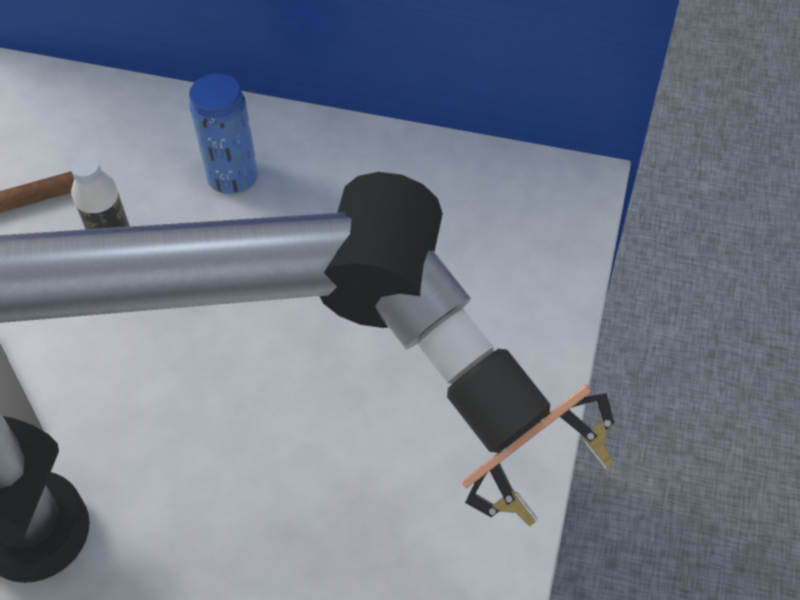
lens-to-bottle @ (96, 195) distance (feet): 4
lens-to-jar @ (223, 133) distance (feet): 4
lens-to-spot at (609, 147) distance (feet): 4
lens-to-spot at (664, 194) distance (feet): 8
